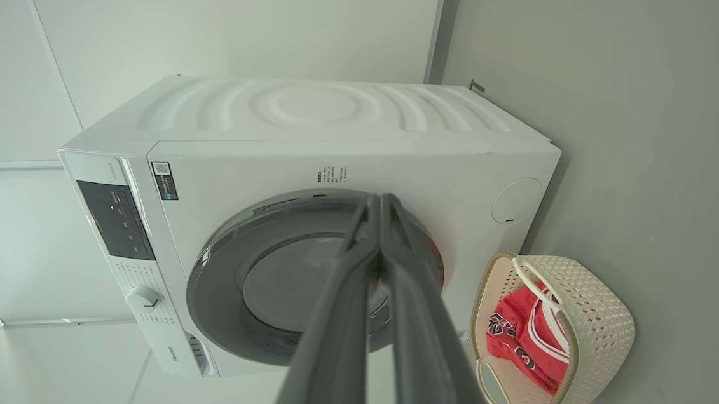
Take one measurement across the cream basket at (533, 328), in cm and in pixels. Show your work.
Actual size: about 28.9 cm
Edges: (473, 328), (634, 328)
Size in the image = 634 - 473 = 161 px
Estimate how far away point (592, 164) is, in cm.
56.3
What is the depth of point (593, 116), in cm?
56.4
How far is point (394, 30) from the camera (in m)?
1.013
